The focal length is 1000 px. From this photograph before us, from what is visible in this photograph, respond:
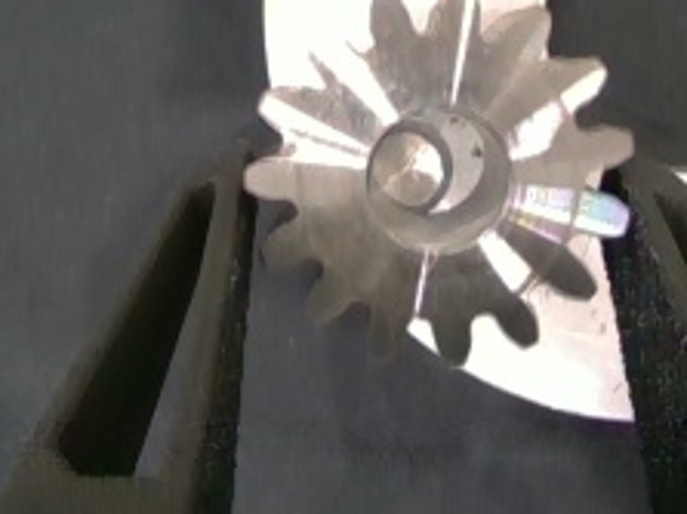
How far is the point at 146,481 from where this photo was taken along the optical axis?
0.076 metres

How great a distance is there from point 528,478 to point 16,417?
9.4 centimetres

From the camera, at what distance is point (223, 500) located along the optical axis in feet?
0.296

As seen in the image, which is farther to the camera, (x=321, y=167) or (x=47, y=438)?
(x=321, y=167)

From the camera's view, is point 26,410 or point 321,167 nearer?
point 321,167

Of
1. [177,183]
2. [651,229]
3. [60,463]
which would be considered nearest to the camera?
[60,463]

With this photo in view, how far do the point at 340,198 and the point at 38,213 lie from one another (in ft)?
0.257

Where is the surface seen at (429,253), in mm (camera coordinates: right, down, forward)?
(10, 0, 112)

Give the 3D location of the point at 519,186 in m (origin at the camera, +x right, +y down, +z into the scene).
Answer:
(0.019, -0.008, 0.110)

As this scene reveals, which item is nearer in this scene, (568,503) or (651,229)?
(651,229)

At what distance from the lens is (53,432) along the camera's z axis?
0.080 meters

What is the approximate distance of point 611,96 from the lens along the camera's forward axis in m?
0.168

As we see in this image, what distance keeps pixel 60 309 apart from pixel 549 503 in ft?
0.316

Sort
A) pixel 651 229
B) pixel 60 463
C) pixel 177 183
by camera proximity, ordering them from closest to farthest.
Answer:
pixel 60 463 → pixel 651 229 → pixel 177 183

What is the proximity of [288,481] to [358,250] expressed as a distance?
0.279ft

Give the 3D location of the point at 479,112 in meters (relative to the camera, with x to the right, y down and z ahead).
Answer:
(0.015, -0.016, 0.109)

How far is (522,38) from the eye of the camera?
0.358 ft

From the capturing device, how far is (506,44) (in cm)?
10.9

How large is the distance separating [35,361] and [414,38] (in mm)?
101

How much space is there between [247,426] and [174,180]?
4.7cm

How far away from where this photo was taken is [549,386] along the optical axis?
0.567ft

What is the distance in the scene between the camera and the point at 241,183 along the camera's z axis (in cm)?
11.3

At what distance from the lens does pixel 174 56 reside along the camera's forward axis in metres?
0.164
